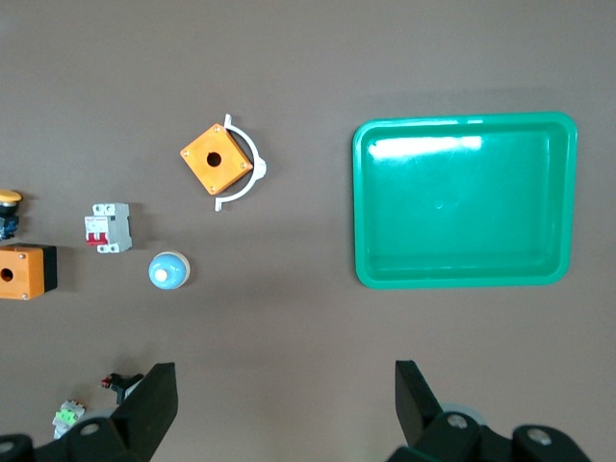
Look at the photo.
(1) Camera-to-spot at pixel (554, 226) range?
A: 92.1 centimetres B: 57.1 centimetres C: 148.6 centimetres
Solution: B
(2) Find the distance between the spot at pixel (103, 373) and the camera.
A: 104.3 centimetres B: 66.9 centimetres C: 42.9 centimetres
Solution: B
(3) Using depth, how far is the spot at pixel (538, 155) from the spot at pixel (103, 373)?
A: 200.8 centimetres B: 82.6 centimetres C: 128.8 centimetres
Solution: B
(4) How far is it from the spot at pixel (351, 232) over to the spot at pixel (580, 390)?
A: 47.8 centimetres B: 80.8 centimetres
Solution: A
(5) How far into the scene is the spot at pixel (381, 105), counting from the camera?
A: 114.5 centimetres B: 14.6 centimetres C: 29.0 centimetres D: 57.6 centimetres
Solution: D
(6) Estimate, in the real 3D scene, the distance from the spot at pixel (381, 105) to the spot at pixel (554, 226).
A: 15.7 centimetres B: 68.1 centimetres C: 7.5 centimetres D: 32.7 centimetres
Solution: D
